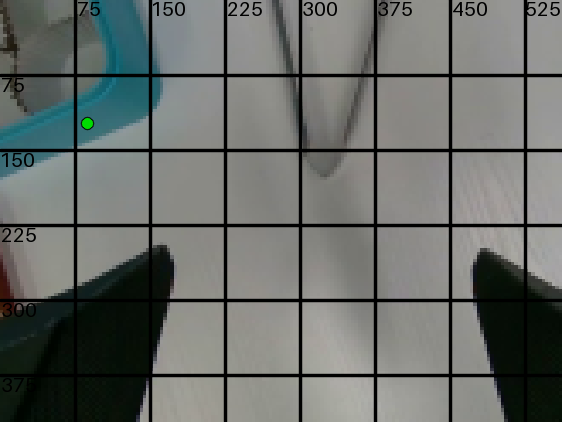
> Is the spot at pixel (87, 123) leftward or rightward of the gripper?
Left, judging by the image.
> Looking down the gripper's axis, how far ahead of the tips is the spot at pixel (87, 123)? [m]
0.134 m ahead.
